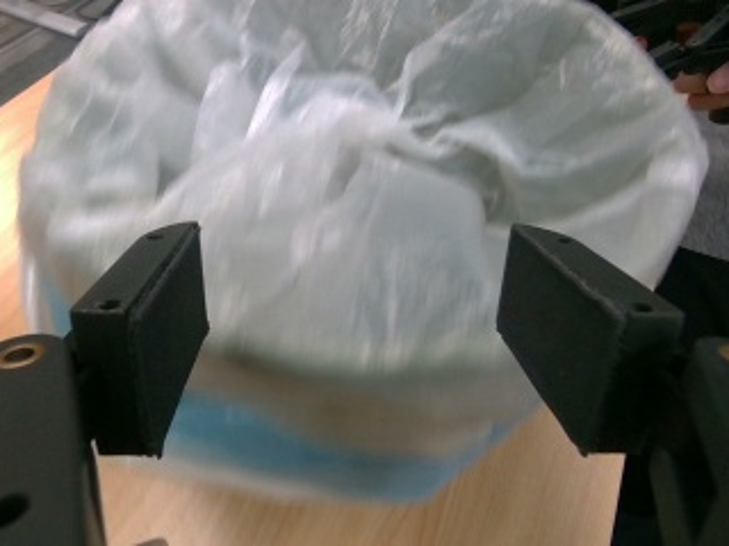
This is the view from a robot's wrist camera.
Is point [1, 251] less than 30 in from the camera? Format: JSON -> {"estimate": true}
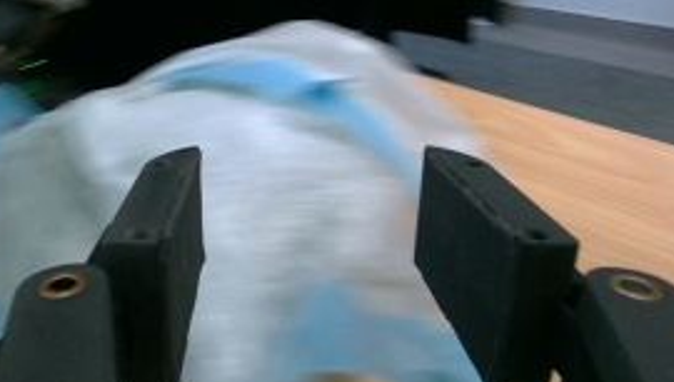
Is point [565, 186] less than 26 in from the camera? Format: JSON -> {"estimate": true}
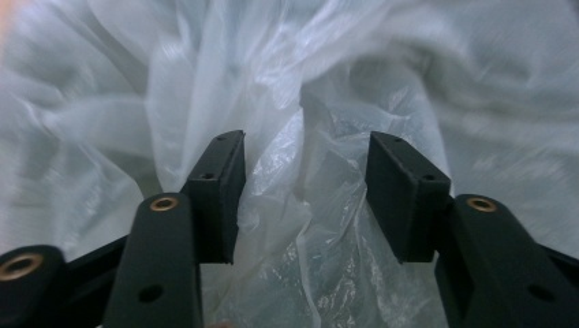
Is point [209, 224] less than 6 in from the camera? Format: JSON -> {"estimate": true}
